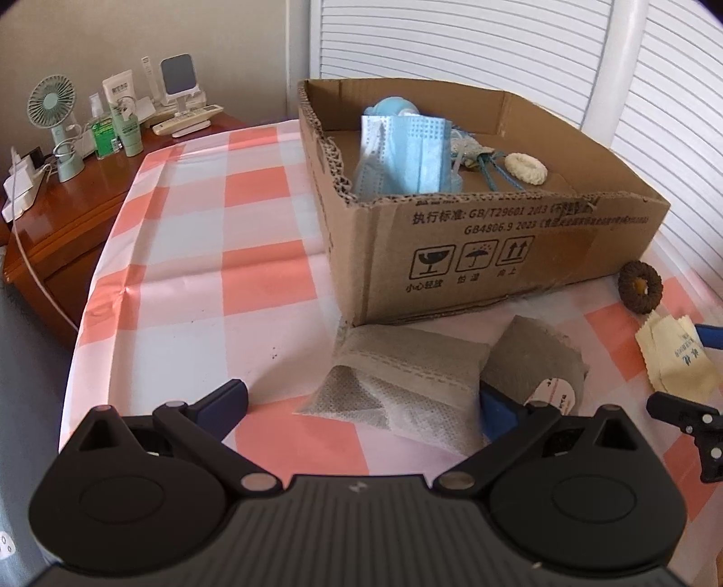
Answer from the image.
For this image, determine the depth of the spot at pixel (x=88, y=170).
The range from the camera to the spot at pixel (x=88, y=170) is 429 millimeters.
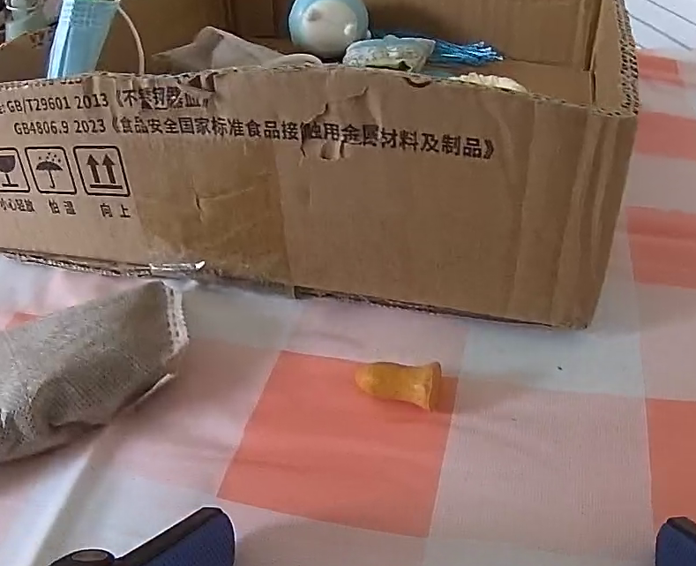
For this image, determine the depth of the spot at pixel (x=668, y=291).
The range from the camera to the spot at pixel (x=668, y=291) is 215 millimeters.
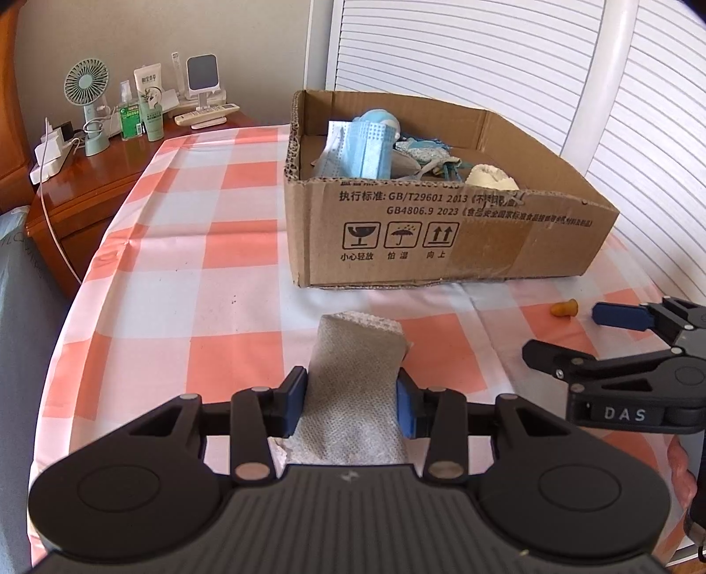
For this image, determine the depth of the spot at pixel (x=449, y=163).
The range from the camera to the spot at pixel (x=449, y=163) is 292 millimeters.
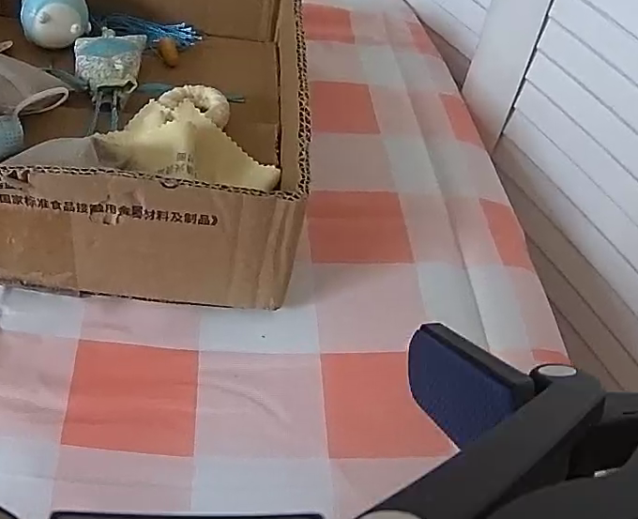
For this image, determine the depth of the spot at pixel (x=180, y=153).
The range from the camera to the spot at pixel (x=180, y=153) is 349 millimeters.
